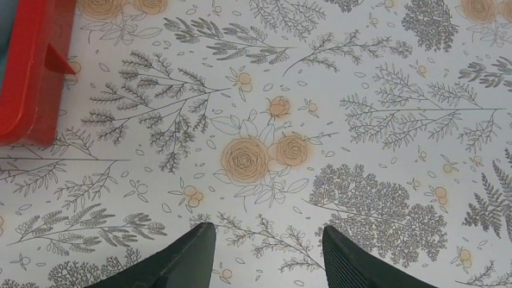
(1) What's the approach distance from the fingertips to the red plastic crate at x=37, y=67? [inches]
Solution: 3.8
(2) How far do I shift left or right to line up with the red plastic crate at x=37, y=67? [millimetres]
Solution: left 134
